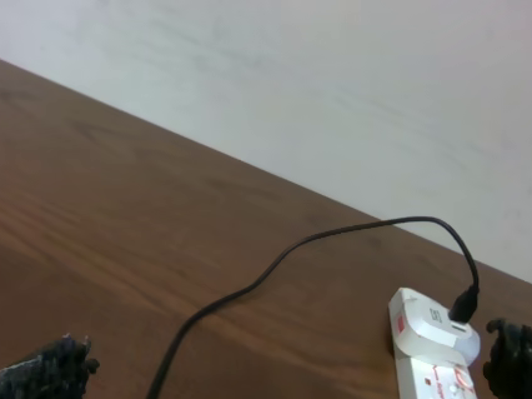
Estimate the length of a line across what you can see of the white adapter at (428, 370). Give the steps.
Real size ~ 6.1 cm
Edges: (398, 374), (467, 366)
Size in the image = sqrt((467 - 398)**2 + (374 - 366)**2) = 69 px
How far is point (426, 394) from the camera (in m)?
0.31
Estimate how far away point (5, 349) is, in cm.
24.8
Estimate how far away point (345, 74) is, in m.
0.54
